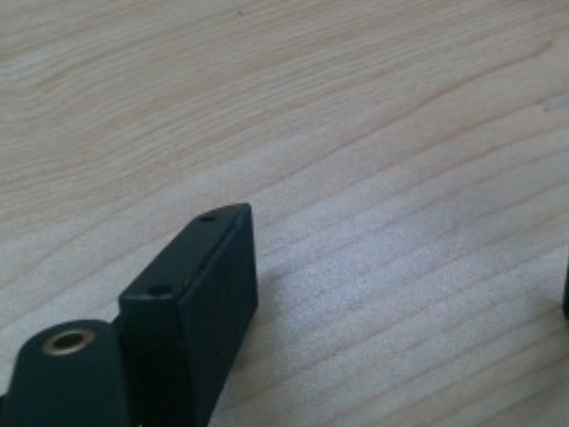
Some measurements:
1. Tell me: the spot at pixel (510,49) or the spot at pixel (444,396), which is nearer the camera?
The spot at pixel (444,396), it seems.
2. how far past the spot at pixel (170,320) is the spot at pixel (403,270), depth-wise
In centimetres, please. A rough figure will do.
Around 4 centimeters, I think.
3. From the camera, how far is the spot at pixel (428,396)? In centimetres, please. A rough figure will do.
Maybe 9 centimeters.
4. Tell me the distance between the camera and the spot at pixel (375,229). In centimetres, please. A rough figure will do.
It's 11 centimeters away.
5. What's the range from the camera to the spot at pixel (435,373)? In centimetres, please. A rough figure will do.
Maybe 10 centimeters.
